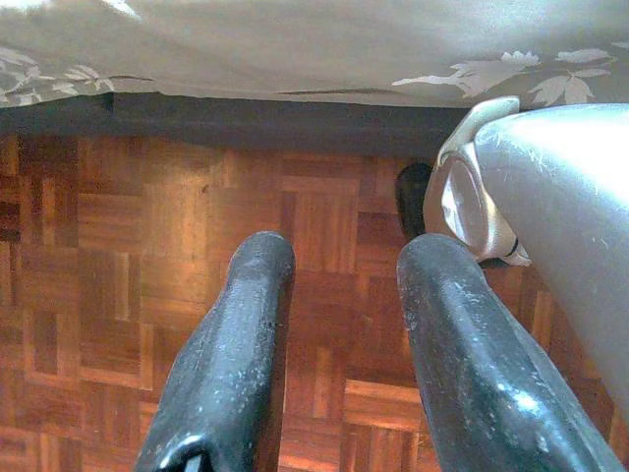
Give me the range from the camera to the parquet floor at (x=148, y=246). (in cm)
70.4 cm
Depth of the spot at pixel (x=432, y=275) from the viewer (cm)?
7.9 cm
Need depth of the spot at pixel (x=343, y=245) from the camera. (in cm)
64.9 cm
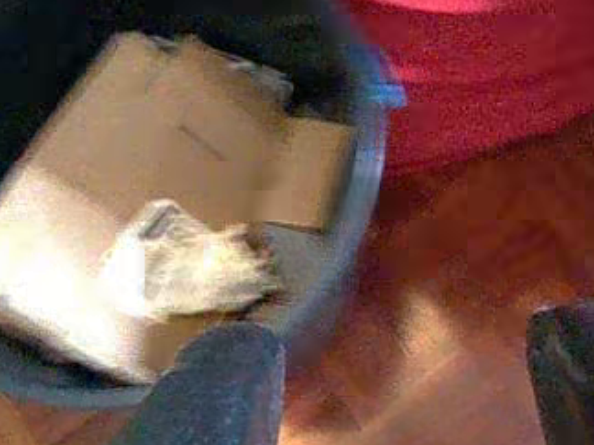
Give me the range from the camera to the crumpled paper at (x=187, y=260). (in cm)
49.8 cm
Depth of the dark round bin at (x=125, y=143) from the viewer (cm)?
48.7 cm
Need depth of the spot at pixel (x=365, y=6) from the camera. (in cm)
41.0 cm
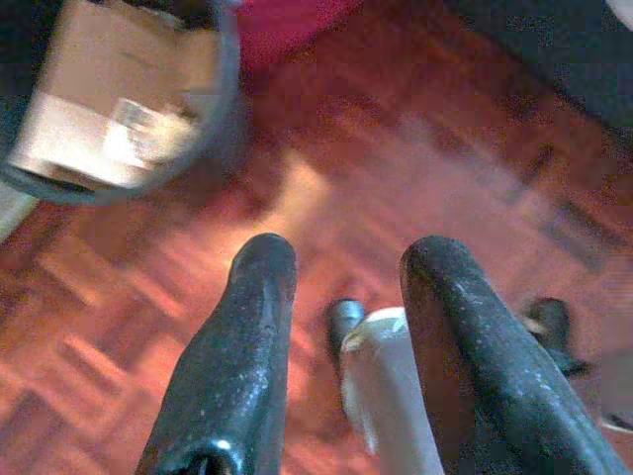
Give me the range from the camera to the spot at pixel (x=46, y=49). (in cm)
40.5 cm
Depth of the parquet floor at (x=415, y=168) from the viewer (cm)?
64.4 cm
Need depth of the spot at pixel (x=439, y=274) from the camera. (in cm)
7.9 cm
